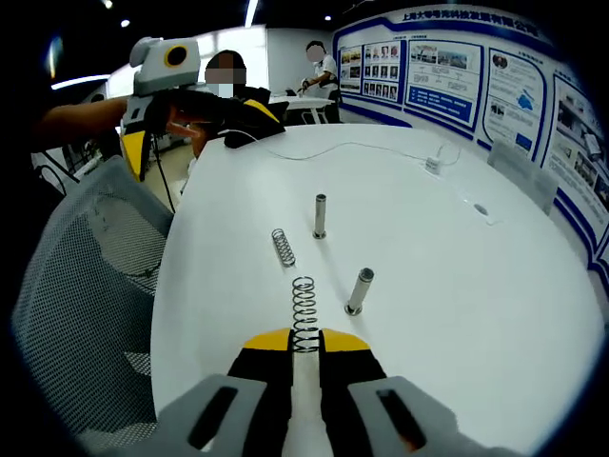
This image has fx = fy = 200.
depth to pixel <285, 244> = 9 in
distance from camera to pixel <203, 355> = 6 in
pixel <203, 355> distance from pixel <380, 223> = 11 in
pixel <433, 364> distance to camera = 5 in
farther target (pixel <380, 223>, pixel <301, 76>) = Pixel <301, 76>
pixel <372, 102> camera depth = 110 in
